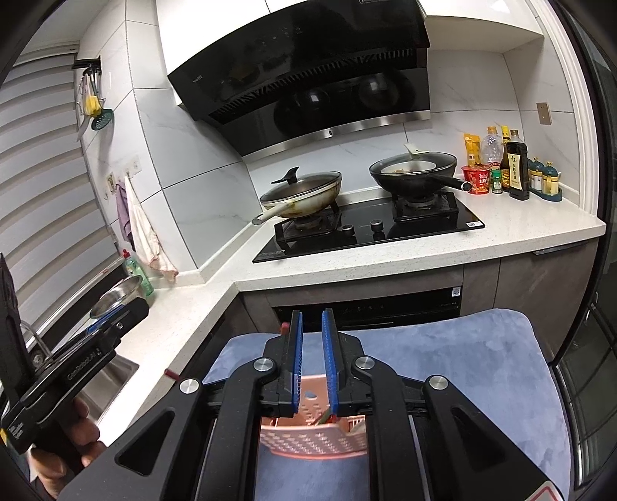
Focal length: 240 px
The surface at (344, 253) and the surface at (428, 436) differ in depth, and the closer of them is the surface at (428, 436).
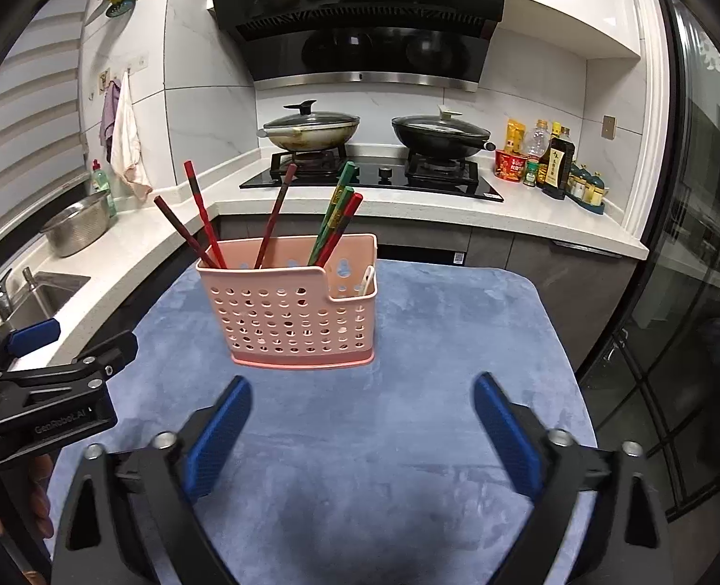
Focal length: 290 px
The surface at (508, 282) and the surface at (275, 350) differ in depth, and the closer of them is the surface at (275, 350).
